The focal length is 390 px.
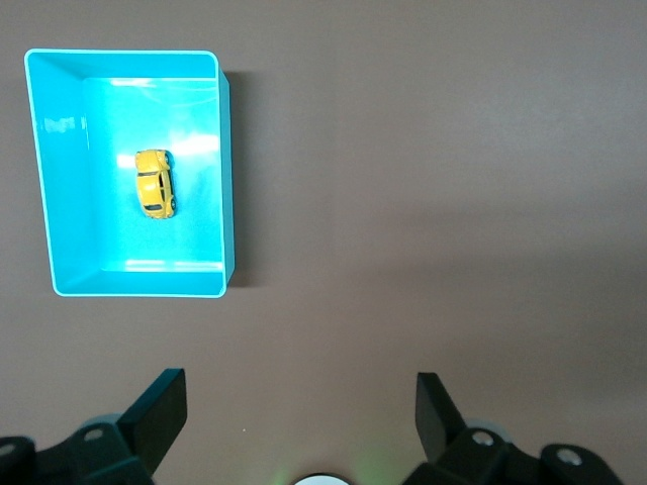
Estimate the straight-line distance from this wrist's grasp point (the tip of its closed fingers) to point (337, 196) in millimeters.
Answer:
475

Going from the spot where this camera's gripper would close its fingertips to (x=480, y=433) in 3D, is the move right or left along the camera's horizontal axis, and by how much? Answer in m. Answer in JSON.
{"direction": "right", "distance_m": 0.052}

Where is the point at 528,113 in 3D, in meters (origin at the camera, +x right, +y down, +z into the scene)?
(0.310, -0.205, 0.598)

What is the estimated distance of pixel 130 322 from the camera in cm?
64.9

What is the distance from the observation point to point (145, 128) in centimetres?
59.5

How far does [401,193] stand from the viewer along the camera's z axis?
2.024 ft

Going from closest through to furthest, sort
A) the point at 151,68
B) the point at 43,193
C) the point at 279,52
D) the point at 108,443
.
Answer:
the point at 108,443, the point at 43,193, the point at 151,68, the point at 279,52

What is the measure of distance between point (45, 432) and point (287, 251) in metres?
0.54

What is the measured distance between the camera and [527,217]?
0.63m

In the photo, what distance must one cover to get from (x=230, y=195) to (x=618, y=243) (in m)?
0.63

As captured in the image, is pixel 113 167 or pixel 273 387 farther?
pixel 273 387

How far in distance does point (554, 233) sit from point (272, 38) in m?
0.54

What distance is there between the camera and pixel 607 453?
0.71 meters

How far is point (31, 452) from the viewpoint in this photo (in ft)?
0.35

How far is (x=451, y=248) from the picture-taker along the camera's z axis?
634 millimetres

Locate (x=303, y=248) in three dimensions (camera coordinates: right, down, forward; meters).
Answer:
(-0.037, 0.002, 0.631)

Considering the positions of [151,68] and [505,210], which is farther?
[505,210]

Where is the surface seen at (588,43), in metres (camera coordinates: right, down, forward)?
(0.391, -0.303, 0.580)

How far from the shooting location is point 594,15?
57.3cm

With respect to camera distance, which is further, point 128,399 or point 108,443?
point 128,399

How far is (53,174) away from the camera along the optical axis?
51.9cm

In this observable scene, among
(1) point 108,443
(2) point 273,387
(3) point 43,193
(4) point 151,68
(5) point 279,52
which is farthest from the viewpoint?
(2) point 273,387

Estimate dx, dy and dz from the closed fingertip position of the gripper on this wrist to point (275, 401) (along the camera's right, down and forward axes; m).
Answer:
(-0.079, 0.207, 0.515)

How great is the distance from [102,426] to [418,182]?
22.25 inches

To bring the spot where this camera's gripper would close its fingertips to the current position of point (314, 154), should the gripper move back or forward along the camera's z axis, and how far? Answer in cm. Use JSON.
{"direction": "forward", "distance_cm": 44.0}

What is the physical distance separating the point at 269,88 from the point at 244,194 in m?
0.16

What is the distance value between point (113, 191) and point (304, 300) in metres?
0.35
